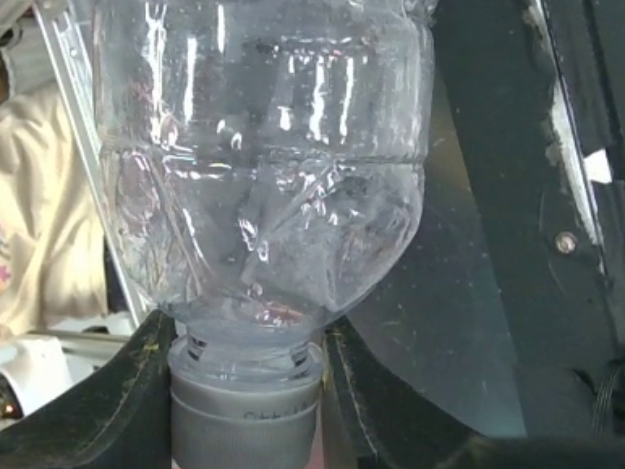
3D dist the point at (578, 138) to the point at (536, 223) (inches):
2.0
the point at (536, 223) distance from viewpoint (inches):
13.4
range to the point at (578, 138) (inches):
12.3
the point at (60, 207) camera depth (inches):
36.2
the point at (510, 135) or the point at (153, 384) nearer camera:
point at (153, 384)
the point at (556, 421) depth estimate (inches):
14.4
